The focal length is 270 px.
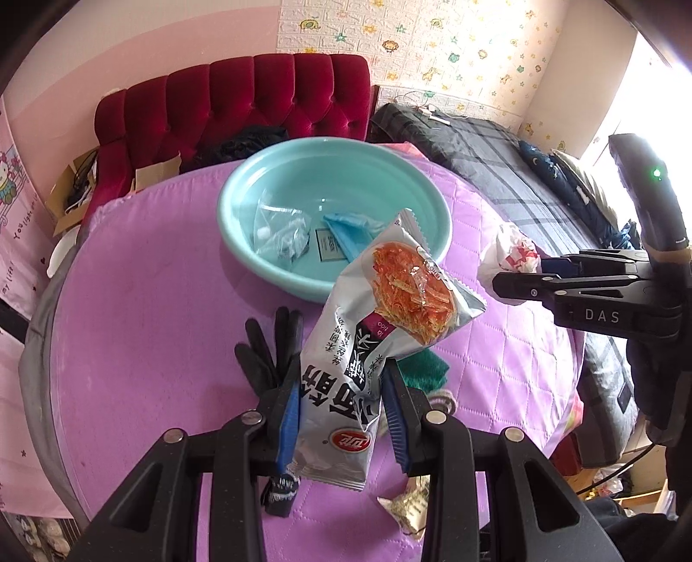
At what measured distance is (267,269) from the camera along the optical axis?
217 mm

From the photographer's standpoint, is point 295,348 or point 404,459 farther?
point 295,348

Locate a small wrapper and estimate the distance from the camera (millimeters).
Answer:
(409, 510), 185 millimeters

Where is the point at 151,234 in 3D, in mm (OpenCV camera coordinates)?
(-292, -101, 324)

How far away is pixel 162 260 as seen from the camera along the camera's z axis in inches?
12.12

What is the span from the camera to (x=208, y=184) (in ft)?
1.291

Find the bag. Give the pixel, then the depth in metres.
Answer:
(515,254), 0.145 metres

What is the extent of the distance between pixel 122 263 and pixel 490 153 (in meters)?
1.612

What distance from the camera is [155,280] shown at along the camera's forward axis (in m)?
0.292

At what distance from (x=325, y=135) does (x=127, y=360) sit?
116.6 cm

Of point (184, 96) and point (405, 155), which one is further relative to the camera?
point (184, 96)

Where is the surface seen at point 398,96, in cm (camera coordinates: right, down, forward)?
(31.2, -111.5, 112.2)

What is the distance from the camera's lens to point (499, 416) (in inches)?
10.48

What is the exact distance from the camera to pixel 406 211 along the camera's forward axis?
4.80 inches

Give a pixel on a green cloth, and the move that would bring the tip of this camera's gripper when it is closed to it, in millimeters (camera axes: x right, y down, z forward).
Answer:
(426, 370), offset (96, 44, 149)

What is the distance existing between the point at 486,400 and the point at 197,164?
3.588 ft

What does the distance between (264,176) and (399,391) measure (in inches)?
12.87

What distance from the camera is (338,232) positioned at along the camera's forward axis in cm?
35.4

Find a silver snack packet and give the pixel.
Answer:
(381,320)

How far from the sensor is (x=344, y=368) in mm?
101

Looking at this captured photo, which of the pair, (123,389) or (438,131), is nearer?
(123,389)
